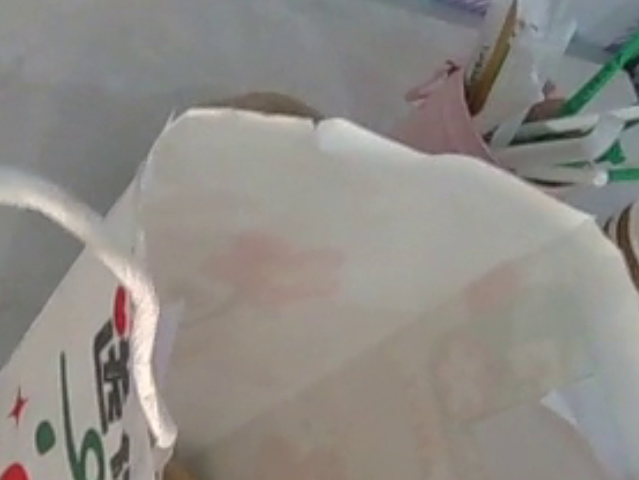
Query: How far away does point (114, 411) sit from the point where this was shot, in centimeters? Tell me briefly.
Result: From where the picture was taken, point (114, 411) is about 17.2 centimeters away.
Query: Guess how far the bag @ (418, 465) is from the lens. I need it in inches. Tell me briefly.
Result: The camera is separated from the bag @ (418, 465) by 10.8 inches.
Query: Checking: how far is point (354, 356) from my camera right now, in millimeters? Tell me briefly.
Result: Point (354, 356) sits 306 millimeters from the camera.
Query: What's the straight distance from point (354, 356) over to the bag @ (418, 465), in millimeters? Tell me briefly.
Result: The distance of point (354, 356) from the bag @ (418, 465) is about 47 millimeters.
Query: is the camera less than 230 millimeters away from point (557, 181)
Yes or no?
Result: No
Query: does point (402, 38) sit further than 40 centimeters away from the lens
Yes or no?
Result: Yes
